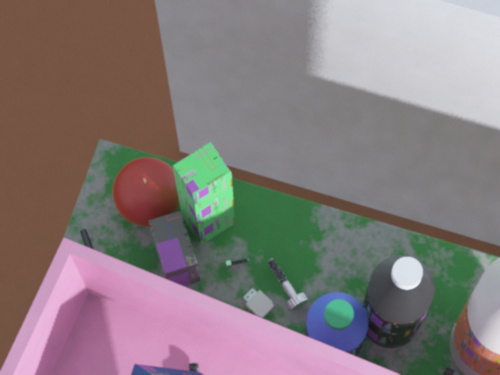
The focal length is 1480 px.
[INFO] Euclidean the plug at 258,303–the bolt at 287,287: 0.04 m
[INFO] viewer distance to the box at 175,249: 1.61 m
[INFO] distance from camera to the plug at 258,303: 1.67 m
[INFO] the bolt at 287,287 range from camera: 1.66 m
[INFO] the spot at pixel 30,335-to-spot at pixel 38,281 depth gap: 0.86 m
